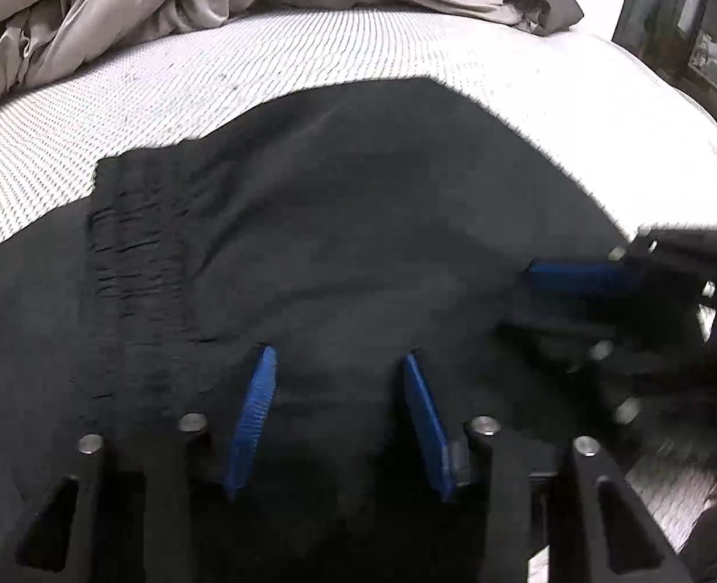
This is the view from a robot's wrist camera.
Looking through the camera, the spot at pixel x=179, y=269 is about 14.5 cm away.
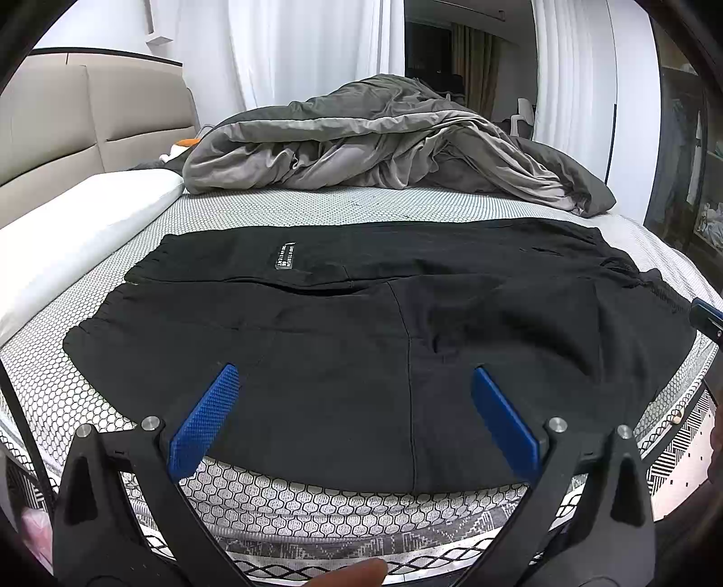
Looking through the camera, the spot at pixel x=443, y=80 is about 269.3 cm away.
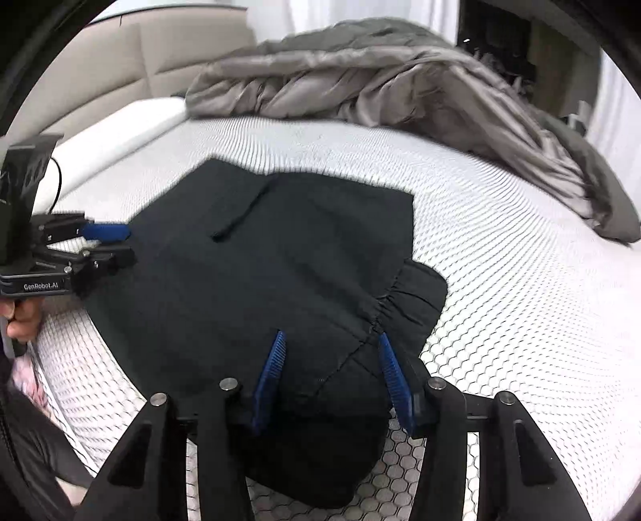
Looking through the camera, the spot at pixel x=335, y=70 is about 43.9 cm away.
